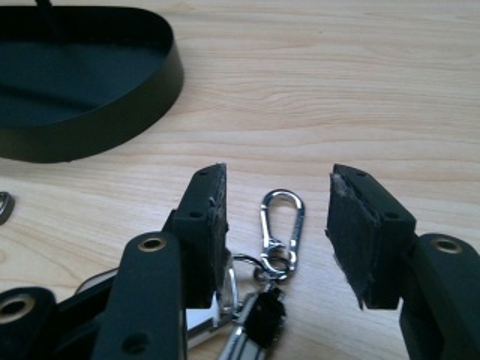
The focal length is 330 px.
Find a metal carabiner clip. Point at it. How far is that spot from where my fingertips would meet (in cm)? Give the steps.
Where the fingertips would meet: pixel (277, 198), depth ≈ 11.2 cm
Metal carabiner clip: pixel (279, 255), depth ≈ 15.0 cm
Forward = object depth - fingertip depth = 15.0 - 11.2 = 3.8 cm
Right of the fingertips ≈ 0.4 cm
Down from the fingertips ≈ 2.8 cm
Straight-line distance = √(forward² + right² + down²) = √(3.8² + 0.4² + 2.8²) = 4.7 cm
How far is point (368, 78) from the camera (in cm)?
23.1
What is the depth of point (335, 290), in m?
0.137
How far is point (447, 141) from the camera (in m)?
0.185
